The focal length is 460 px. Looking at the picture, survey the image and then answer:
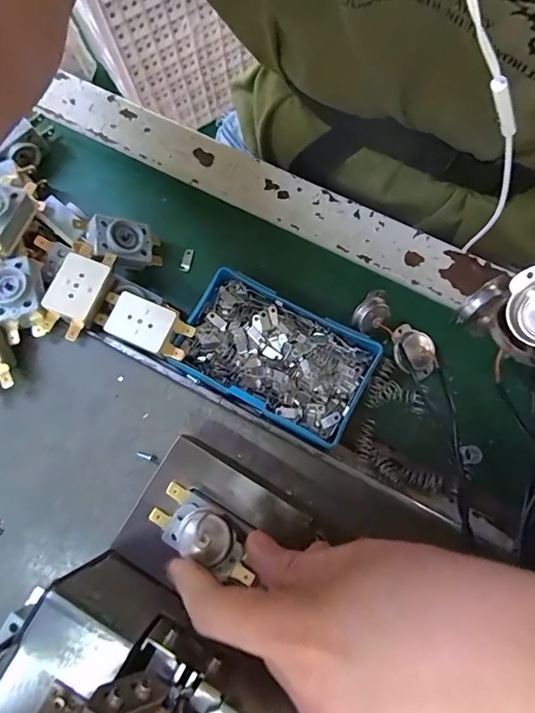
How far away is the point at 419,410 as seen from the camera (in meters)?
0.289

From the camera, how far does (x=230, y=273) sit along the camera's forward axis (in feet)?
0.962

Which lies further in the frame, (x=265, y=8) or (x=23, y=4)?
(x=265, y=8)

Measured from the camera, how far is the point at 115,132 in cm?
34.1

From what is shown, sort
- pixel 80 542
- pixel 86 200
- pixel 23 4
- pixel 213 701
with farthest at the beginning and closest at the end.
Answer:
1. pixel 86 200
2. pixel 80 542
3. pixel 23 4
4. pixel 213 701

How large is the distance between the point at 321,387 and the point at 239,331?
0.063 meters

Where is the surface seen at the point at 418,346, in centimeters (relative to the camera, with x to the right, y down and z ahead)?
(9.3, -0.6, 28.7)

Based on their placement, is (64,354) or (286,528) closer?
(286,528)

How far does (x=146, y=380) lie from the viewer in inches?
10.82

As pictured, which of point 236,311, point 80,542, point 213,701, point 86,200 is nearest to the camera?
point 213,701

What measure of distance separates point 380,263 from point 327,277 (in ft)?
0.122

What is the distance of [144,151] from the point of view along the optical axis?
0.338m

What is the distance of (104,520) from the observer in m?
0.259

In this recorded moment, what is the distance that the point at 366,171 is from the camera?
1.070ft

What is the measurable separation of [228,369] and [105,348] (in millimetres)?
75

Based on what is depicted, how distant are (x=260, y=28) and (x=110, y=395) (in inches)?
9.87

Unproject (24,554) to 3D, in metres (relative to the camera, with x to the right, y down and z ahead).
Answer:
(-0.137, 0.111, 0.260)

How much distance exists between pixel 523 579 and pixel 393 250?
22.0 centimetres

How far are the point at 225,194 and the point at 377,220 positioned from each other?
0.355 ft

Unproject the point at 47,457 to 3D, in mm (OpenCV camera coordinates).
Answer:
(-127, 58, 267)

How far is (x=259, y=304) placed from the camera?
0.970 feet

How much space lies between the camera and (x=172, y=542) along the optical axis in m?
0.223

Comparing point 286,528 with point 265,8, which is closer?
point 286,528
